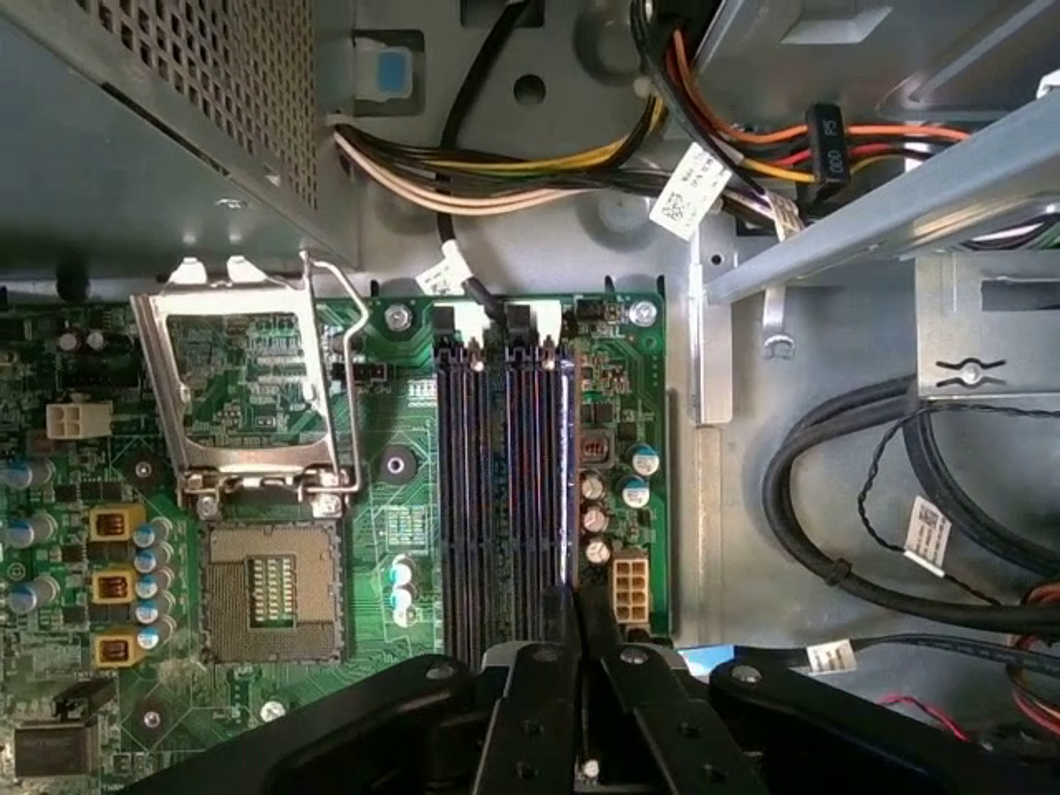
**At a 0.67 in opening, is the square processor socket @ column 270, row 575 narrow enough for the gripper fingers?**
No

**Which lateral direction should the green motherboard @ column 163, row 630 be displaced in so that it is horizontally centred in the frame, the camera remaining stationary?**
right

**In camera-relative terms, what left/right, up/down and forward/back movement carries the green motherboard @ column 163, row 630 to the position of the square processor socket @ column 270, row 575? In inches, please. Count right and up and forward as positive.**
[1.2, 0.6, 0.1]

